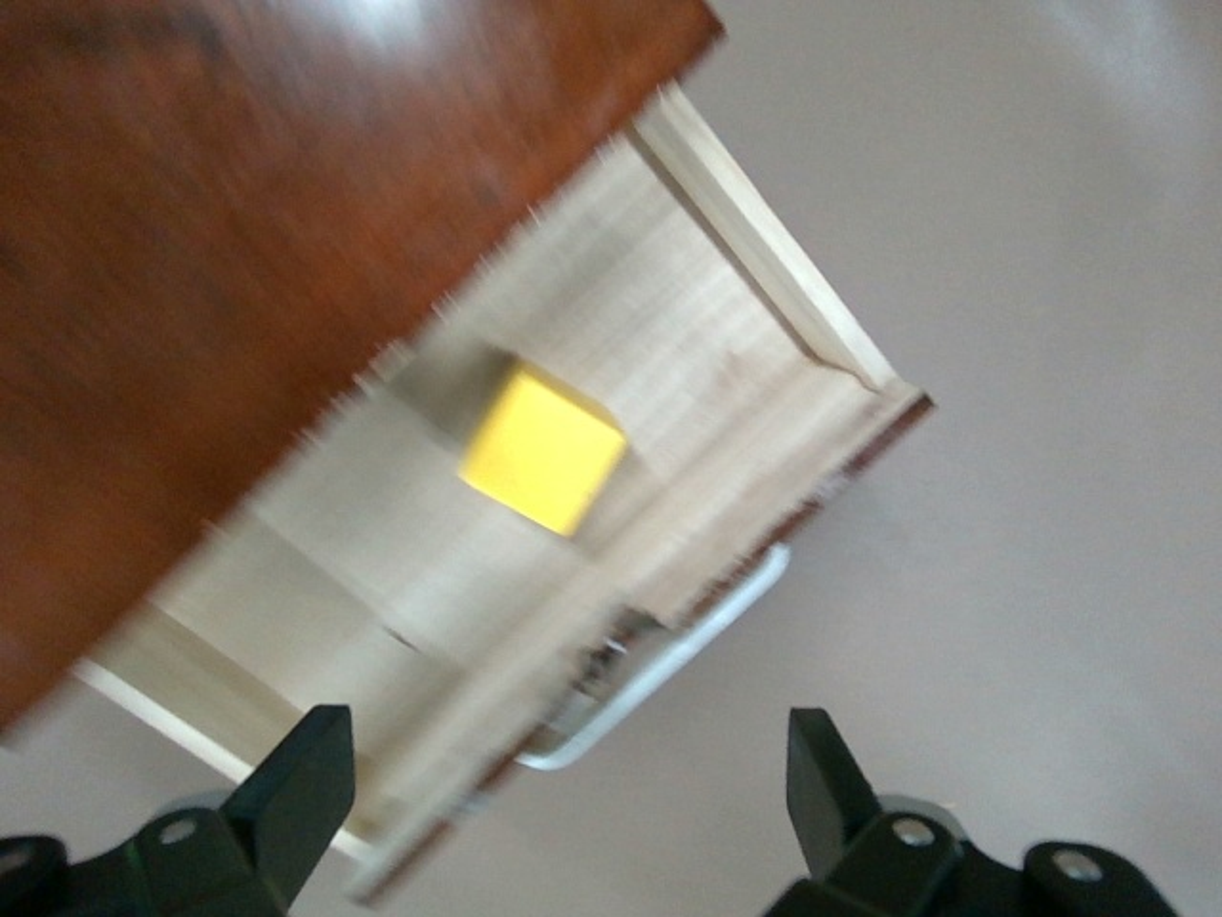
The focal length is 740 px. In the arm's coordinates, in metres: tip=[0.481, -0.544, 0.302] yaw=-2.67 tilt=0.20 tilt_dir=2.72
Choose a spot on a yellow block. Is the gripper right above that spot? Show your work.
Yellow block: pixel (545, 449)
Going straight down, the gripper lands at: (545, 517)
Gap right in the picture: about 0.001 m
Gap up in the picture: about 0.031 m
Picture right, in the arm's axes = (cos(yaw), sin(yaw)) = (cos(-2.67), sin(-2.67)) = (-0.891, -0.454)
Picture up, in the arm's axes = (-sin(yaw), cos(yaw)) = (0.454, -0.891)
Move = gap right * picture right + gap up * picture up = 0.001 * (-0.891, -0.454) + 0.031 * (0.454, -0.891) = (0.013, -0.028) m
New position = tip + move = (0.481, -0.544) + (0.013, -0.028) = (0.494, -0.572) m
Distance to move = sqrt(0.013^2 + (-0.028)^2) = 0.031 m
Lined up (within 0.02 m)? 0.031 >= 0.02, so no
